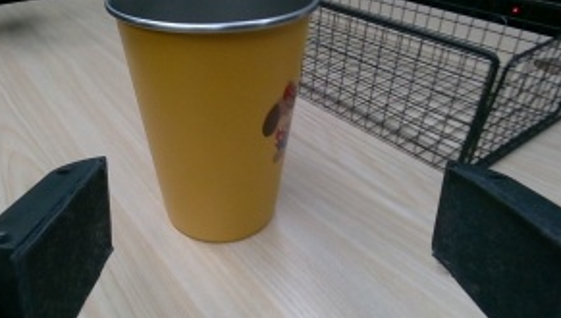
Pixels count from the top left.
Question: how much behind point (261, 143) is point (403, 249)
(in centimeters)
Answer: 3.8

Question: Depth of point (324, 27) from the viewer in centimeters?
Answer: 49.0

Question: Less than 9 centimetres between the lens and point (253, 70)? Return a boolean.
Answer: False

